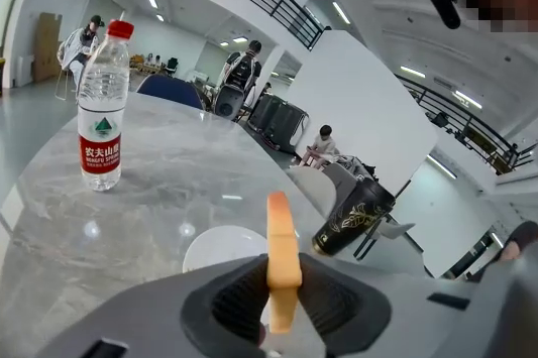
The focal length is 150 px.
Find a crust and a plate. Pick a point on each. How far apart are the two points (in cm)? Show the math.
Crust: pixel (282, 248), depth: about 10.5 cm
Plate: pixel (214, 248), depth: about 19.3 cm
Offset across the image: about 10.5 cm
Depth offset = 19.3 - 10.5 = 8.8 cm
Straight-line distance = sqrt(offset across the image^2 + depth offset^2) = sqrt(10.5^2 + 8.8^2) = 13.7 cm
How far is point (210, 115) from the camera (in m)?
0.69
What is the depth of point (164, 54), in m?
4.22
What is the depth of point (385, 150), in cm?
228.9
